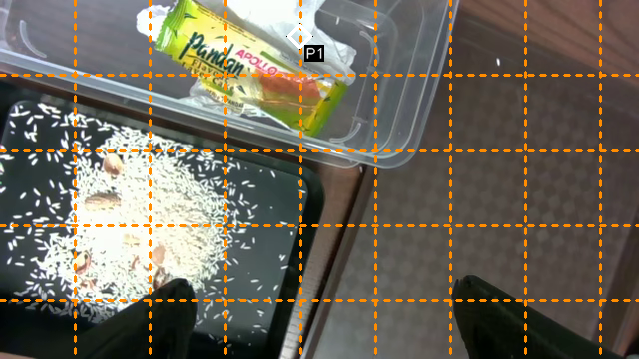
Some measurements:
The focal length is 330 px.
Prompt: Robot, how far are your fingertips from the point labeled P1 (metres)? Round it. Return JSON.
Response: {"answer_m": 0.22}

